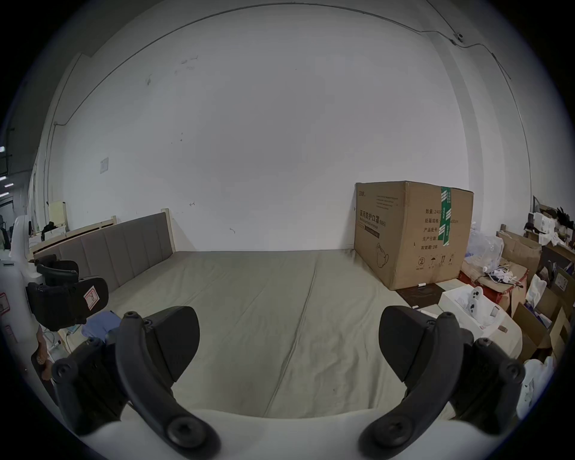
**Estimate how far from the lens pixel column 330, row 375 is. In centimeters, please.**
about 32.2 cm

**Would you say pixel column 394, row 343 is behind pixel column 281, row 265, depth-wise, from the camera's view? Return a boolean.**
false

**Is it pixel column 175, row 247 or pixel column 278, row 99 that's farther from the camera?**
pixel column 175, row 247

